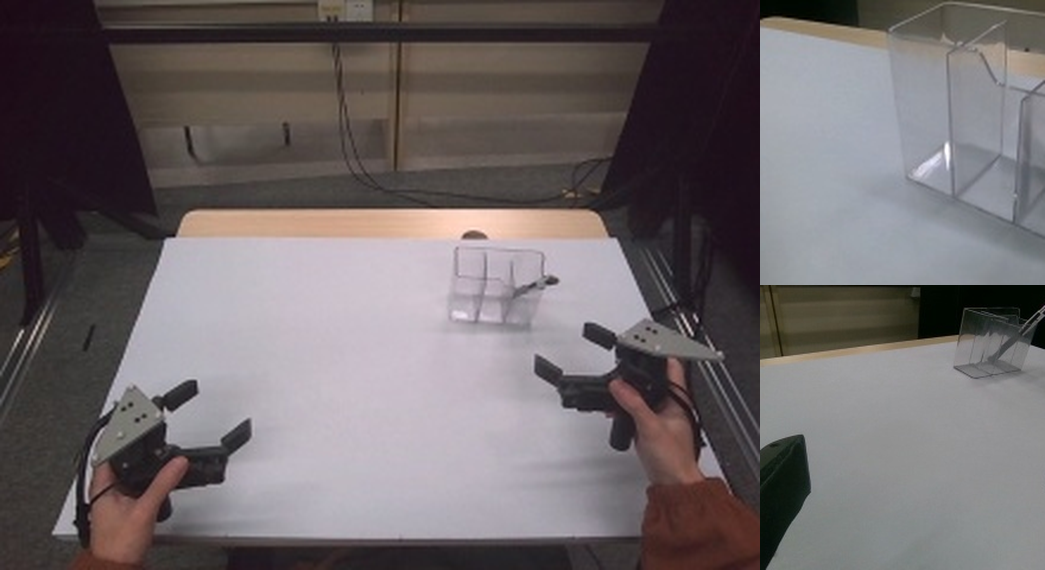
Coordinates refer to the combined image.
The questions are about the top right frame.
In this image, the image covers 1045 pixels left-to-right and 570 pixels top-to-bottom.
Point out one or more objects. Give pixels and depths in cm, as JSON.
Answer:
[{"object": "organizer", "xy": [979, 121], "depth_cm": 22.4}]

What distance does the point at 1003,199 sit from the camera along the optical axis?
9.49 inches

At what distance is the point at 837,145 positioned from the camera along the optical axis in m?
0.336

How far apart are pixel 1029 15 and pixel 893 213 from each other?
13.8cm

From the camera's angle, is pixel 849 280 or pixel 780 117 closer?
pixel 849 280

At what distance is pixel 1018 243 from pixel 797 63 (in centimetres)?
33.8

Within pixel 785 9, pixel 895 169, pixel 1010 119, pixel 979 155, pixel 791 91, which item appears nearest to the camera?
pixel 1010 119

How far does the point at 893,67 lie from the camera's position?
24.9cm

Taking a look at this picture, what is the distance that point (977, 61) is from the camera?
0.208 m

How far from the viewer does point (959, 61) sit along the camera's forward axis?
214 mm

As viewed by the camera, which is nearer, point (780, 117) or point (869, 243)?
point (869, 243)

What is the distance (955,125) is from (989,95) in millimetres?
32

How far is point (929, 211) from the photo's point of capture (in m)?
0.263

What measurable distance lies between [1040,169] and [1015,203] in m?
0.030

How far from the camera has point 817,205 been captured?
0.916 ft

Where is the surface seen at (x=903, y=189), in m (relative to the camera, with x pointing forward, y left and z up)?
(0.283, -0.001, -0.031)

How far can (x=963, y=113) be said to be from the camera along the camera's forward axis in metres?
0.230

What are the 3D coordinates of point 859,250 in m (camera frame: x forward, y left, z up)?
(0.243, 0.024, -0.061)
